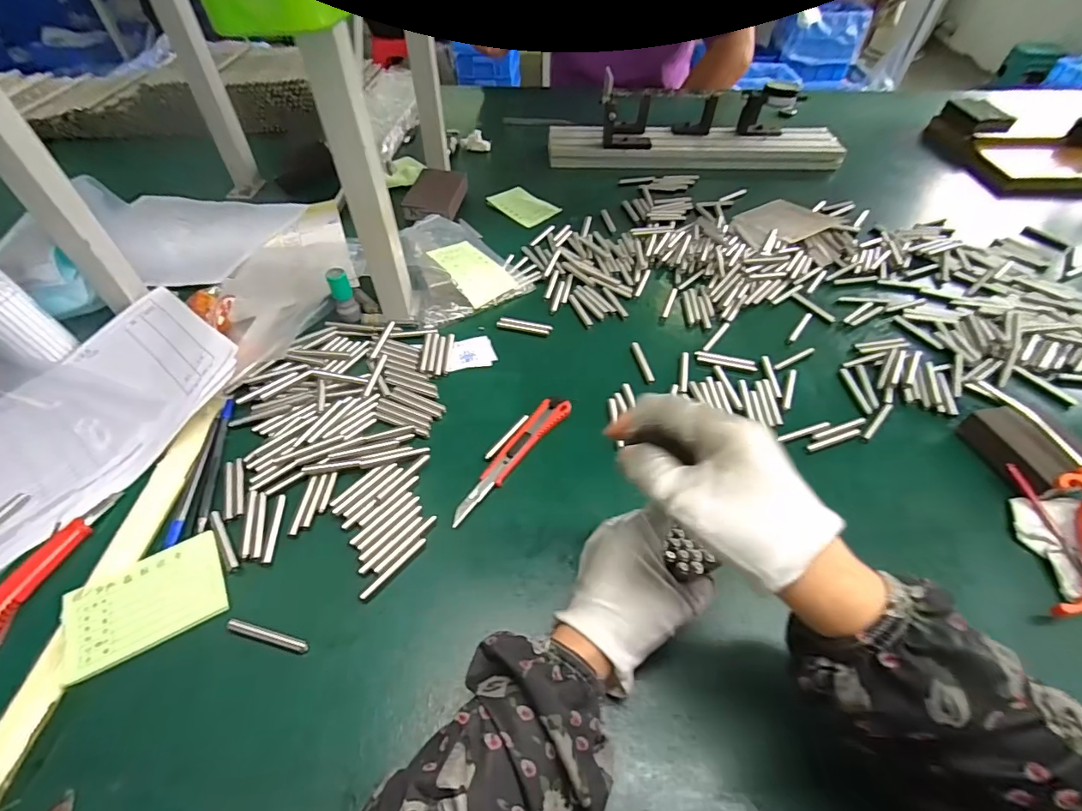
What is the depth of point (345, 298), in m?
0.506
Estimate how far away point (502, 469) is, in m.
0.411
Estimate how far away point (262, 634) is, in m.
0.319
